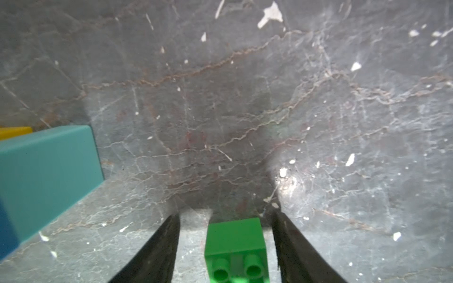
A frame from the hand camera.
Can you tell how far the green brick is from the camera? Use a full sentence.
The camera is separated from the green brick by 8.2 centimeters.
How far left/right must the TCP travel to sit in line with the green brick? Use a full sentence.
In the left-right direction, the green brick is displaced from the claw by 0.5 centimeters to the right.
